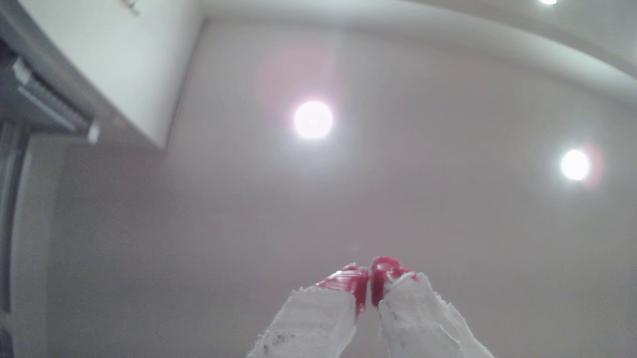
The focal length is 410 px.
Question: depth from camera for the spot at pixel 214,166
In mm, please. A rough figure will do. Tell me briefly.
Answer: Somewhere near 925 millimetres.

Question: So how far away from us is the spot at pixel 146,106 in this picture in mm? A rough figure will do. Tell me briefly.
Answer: I'd say 816 millimetres.

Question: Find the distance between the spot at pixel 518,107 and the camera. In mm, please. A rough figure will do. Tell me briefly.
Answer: Its depth is about 958 millimetres.

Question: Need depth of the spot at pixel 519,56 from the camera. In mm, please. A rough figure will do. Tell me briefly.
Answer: It's roughly 967 millimetres from the lens.

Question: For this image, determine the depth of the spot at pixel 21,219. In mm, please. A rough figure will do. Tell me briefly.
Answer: Approximately 733 millimetres.

